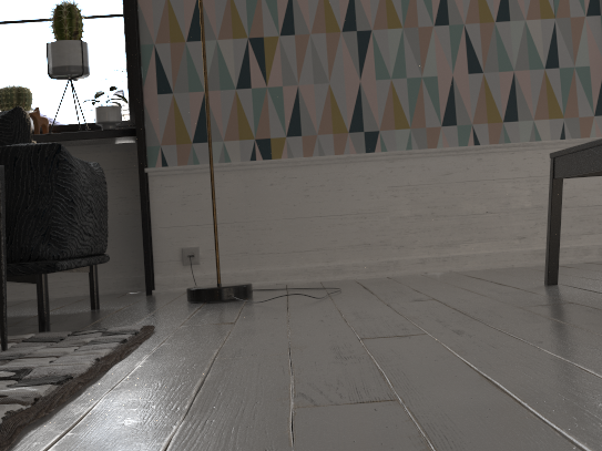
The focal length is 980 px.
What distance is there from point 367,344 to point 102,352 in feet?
1.89

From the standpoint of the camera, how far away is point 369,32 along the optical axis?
471 centimetres

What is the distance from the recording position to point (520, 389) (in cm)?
145

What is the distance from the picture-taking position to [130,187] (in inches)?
196

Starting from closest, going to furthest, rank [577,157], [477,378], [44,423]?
[44,423], [477,378], [577,157]

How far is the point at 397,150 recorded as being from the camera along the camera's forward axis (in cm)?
471

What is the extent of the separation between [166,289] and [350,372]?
3.00m

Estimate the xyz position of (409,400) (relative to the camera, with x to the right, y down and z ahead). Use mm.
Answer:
(159, 255, 1445)

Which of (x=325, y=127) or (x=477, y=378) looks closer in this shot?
(x=477, y=378)

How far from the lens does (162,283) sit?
467 cm

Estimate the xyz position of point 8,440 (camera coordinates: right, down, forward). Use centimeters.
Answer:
(-38, 28, 130)

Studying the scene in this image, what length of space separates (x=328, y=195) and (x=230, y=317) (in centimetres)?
172

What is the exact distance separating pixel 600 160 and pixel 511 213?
6.15ft

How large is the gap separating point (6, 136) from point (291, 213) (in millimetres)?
1514

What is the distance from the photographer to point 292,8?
4699mm

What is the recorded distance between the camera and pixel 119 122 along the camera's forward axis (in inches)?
184

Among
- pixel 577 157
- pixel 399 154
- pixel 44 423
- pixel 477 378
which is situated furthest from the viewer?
pixel 399 154

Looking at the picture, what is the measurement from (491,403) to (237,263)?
11.0 feet

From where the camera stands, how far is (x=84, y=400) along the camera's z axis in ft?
5.42

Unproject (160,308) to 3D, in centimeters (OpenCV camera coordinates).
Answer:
(-52, 31, 369)

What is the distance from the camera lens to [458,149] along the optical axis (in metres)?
4.68

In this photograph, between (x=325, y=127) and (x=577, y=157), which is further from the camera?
(x=325, y=127)

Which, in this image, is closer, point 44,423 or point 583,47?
point 44,423
